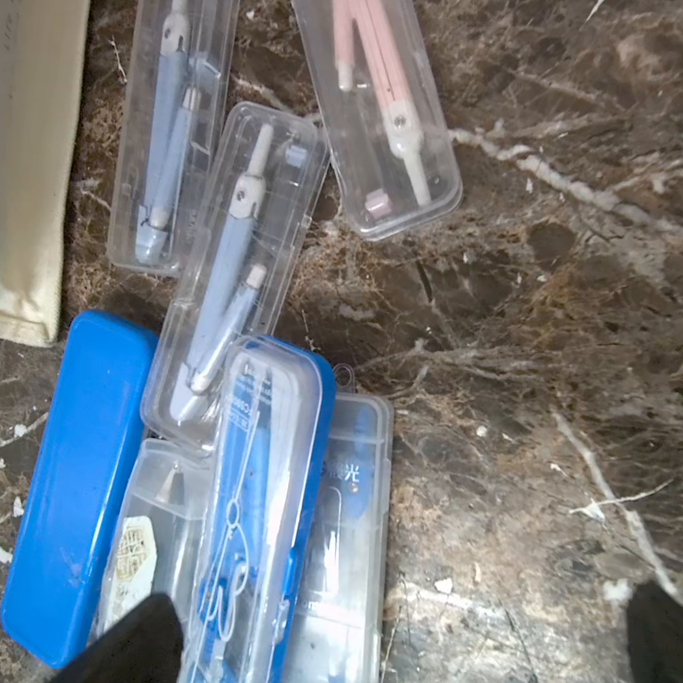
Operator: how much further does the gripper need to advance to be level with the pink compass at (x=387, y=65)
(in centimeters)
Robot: About 14.4cm.
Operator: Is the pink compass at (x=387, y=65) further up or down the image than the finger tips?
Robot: Up.
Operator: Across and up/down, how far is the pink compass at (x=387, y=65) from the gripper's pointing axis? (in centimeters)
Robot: 0.7cm to the left, then 10.1cm up.
